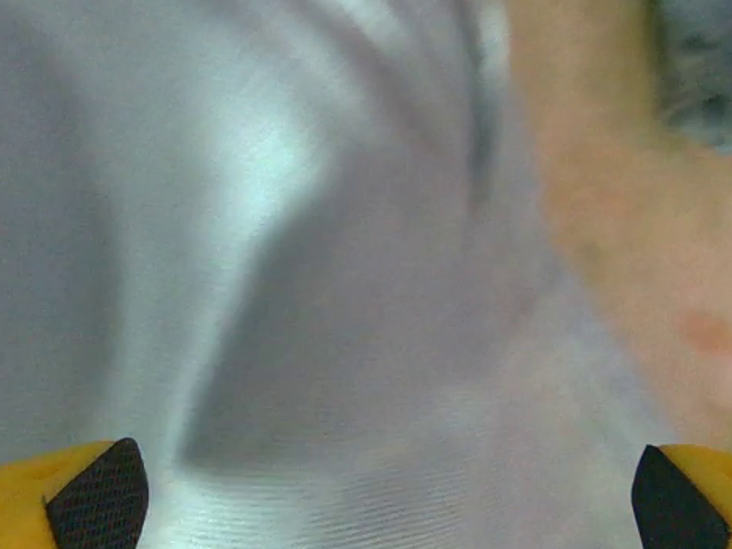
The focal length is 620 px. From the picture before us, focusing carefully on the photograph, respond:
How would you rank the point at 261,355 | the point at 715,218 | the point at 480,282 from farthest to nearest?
the point at 715,218, the point at 480,282, the point at 261,355

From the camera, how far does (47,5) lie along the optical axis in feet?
0.365

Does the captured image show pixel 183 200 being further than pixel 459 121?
No

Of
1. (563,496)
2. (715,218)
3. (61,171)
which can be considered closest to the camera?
(61,171)

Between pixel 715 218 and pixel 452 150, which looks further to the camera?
pixel 715 218

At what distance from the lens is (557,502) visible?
0.802 ft

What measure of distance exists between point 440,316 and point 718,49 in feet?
0.486

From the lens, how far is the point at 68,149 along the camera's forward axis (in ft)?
0.386

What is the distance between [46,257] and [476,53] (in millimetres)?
130

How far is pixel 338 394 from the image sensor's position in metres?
0.167

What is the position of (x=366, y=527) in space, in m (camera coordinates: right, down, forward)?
(0.000, 0.071, 0.175)

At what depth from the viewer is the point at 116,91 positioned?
0.121 metres

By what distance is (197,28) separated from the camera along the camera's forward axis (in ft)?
0.422

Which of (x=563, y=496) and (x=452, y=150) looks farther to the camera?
(x=563, y=496)

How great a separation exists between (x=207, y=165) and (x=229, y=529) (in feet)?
0.283

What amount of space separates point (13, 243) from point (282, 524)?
0.093 meters

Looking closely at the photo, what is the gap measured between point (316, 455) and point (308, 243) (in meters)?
0.057

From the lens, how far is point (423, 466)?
18.9 centimetres

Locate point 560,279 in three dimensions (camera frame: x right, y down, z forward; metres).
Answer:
(0.072, 0.002, 0.227)

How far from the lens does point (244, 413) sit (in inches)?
5.91

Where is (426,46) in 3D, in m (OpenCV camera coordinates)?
(0.017, -0.064, 0.169)

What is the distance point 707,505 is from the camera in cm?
7.6

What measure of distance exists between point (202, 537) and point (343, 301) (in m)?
0.065
